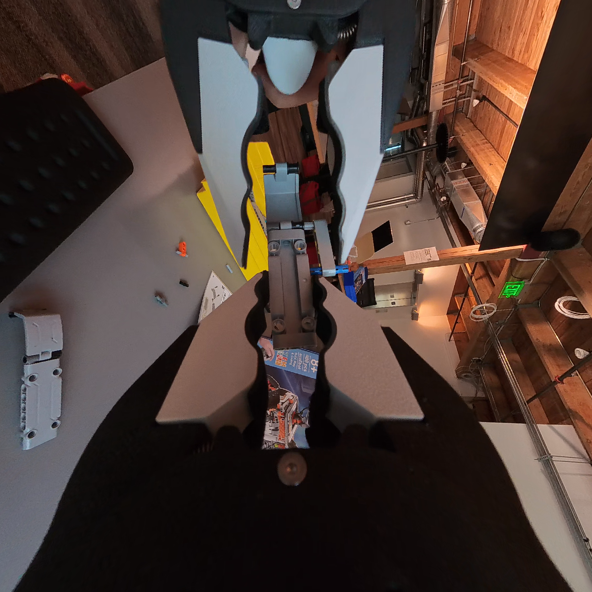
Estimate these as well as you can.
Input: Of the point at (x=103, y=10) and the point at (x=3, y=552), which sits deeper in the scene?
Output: the point at (x=103, y=10)
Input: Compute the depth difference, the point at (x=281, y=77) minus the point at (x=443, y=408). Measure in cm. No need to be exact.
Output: 7 centimetres
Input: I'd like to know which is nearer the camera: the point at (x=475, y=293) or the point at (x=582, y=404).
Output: the point at (x=582, y=404)
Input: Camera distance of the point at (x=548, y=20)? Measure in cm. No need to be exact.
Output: 316 centimetres
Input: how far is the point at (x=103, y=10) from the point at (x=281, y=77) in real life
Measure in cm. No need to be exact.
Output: 173 centimetres
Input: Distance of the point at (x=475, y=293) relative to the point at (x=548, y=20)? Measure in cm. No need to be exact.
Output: 391 centimetres
